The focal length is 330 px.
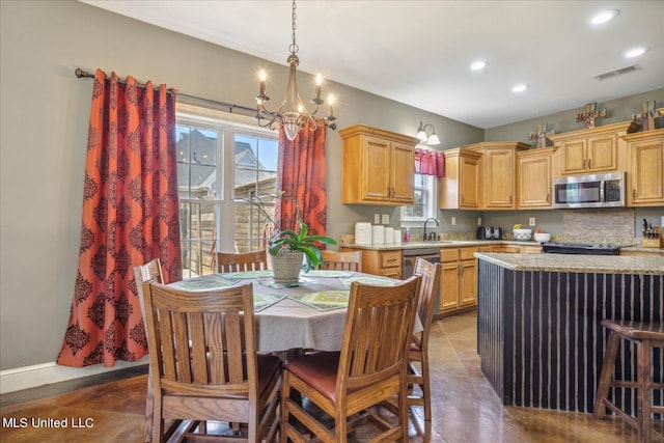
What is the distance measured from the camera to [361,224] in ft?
12.9

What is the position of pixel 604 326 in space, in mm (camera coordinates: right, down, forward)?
(1603, 617, 1951)

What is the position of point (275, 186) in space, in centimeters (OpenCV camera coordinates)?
(-59, -37, 343)

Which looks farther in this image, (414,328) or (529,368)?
(529,368)

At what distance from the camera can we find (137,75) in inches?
105

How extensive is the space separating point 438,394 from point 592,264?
1.34 m

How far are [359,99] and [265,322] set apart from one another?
133 inches

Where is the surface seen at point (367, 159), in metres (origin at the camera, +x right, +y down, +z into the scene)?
(0.41, -0.71, 3.78)

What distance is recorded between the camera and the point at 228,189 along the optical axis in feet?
10.6

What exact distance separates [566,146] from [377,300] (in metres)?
4.51

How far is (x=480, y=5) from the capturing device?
8.32 ft

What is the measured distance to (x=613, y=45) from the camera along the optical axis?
10.00 feet

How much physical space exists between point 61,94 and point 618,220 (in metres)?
6.01

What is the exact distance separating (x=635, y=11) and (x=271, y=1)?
2.81 meters

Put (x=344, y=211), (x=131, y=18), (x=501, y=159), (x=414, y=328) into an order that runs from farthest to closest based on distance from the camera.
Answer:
(x=501, y=159), (x=344, y=211), (x=131, y=18), (x=414, y=328)

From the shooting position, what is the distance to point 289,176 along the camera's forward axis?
3.37 meters

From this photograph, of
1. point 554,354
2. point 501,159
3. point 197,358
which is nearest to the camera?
point 197,358

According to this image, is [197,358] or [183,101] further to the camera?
[183,101]

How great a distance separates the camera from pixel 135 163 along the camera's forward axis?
2.51 metres

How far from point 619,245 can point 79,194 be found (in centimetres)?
583

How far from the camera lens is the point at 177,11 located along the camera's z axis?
262 cm

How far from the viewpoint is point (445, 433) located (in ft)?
6.16

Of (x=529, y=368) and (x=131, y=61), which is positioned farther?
(x=131, y=61)
